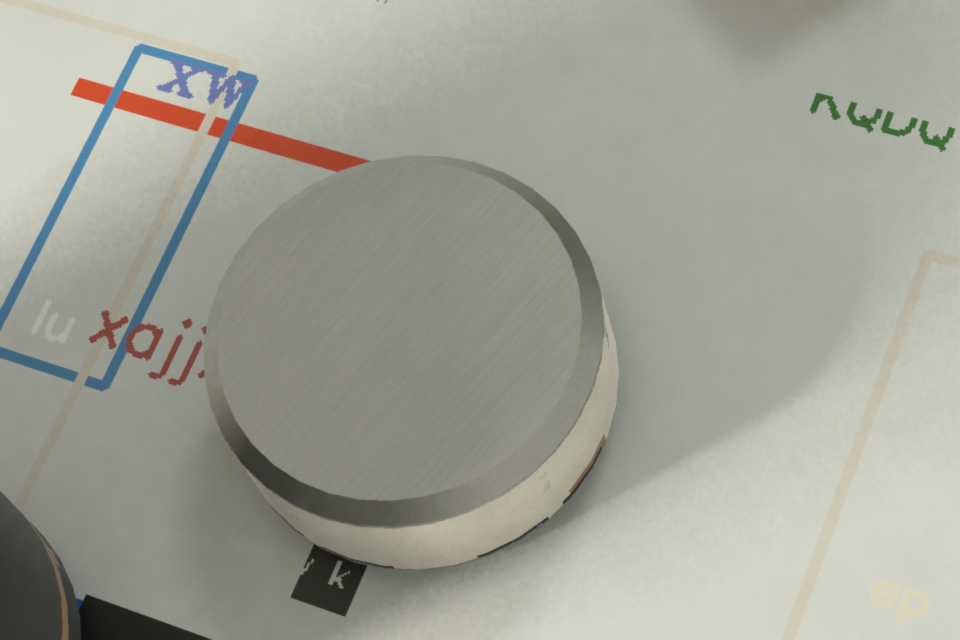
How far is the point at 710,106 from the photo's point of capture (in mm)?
549

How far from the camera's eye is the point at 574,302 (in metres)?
0.495

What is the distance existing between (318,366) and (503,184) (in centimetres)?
5.5

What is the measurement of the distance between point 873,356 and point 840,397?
0.039 feet

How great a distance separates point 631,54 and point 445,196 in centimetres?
7.3

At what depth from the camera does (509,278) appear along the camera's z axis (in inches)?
19.69

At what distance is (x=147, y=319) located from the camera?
551 millimetres

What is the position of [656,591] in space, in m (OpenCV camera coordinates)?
(0.037, 0.057, 0.503)

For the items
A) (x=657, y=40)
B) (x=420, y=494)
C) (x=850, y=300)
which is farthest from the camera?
(x=657, y=40)

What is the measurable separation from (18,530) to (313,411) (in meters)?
0.064

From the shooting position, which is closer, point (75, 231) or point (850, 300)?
point (850, 300)

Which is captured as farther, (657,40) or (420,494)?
(657,40)

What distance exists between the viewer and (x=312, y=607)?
0.514 metres

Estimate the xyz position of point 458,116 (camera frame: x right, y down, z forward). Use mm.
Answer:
(-5, -47, 560)

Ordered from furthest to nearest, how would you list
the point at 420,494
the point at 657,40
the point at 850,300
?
the point at 657,40
the point at 850,300
the point at 420,494

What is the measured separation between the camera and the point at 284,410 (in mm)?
496

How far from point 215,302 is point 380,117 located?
7.4cm

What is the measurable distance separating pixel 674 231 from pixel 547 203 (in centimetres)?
4.0

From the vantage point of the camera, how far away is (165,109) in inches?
22.60

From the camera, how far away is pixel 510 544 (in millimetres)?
508

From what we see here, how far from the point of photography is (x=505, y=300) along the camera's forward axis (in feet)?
1.634

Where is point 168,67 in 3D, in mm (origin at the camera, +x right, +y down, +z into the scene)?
(-75, -61, 579)
